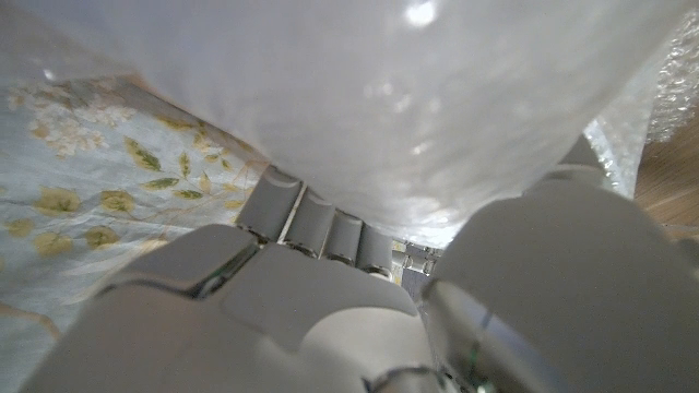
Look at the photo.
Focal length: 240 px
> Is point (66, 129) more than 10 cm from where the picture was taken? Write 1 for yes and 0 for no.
1
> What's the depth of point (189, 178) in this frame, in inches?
15.0 in.
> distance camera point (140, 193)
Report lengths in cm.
33.4 cm.
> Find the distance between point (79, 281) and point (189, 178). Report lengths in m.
0.168 m.
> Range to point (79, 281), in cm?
29.0 cm.
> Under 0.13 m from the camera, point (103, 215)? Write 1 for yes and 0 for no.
0
